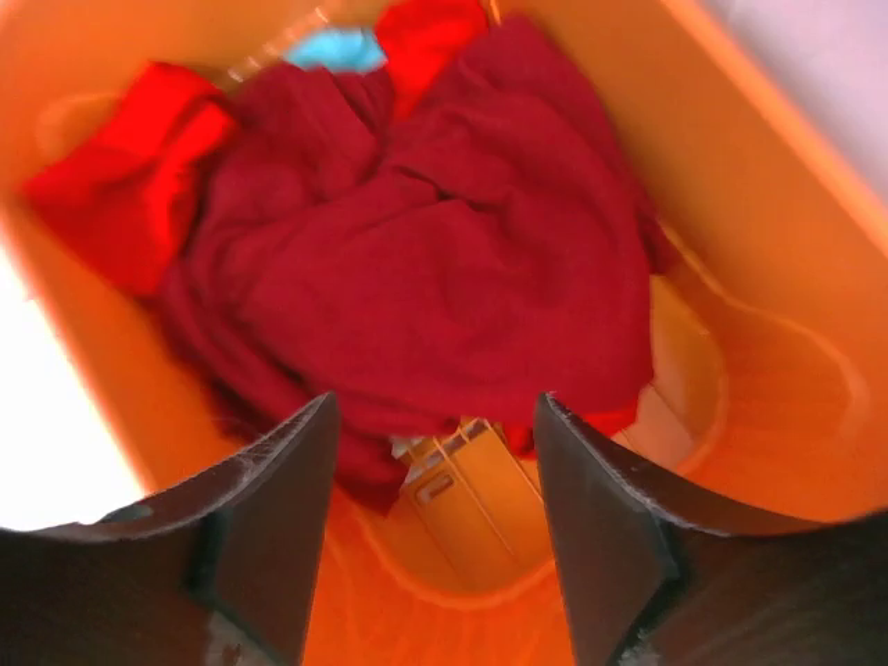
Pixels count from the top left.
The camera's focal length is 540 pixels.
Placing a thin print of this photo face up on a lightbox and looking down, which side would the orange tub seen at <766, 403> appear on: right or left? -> right
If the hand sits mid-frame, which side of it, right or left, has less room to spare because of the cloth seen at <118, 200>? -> left
